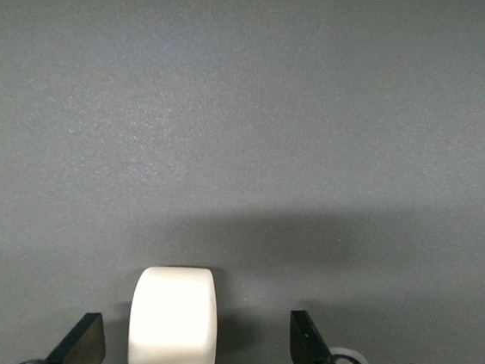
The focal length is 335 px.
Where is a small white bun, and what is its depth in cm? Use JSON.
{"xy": [173, 334], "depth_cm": 13.7}
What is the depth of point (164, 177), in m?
0.166
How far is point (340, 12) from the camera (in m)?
0.160
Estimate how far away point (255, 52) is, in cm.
16.2
